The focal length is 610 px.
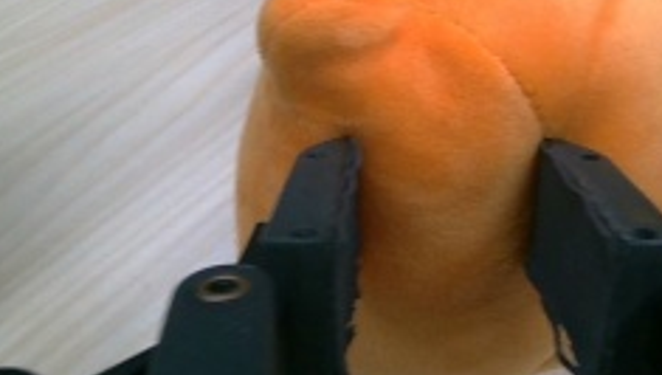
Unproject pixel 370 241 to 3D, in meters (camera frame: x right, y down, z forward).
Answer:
(0.007, 0.009, 0.106)

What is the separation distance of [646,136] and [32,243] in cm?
19.3

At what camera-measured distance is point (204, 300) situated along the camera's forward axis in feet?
0.227

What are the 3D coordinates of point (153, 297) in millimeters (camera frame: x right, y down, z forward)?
(-55, 34, 201)

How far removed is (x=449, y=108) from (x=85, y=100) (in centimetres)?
19.5

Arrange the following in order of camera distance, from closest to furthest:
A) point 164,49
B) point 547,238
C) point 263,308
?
point 263,308 < point 547,238 < point 164,49

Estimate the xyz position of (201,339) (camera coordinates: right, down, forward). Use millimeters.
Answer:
(-13, 15, 63)

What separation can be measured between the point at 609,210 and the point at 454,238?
0.030 metres

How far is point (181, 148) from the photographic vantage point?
0.772 feet

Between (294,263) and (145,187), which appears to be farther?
(145,187)

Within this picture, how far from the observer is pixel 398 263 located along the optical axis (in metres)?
0.106

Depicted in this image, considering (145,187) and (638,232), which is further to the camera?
(145,187)

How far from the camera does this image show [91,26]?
277 millimetres

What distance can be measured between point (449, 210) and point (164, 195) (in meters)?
0.146

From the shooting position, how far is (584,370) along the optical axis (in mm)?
79

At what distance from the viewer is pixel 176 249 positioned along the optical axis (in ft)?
0.690

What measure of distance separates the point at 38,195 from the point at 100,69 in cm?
6.3

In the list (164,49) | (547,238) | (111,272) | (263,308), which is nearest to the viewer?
(263,308)

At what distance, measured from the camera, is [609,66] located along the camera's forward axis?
0.094 metres

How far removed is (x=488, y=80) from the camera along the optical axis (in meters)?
0.093

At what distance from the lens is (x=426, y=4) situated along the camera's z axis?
98 mm

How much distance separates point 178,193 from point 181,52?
0.240 ft

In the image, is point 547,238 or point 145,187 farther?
point 145,187
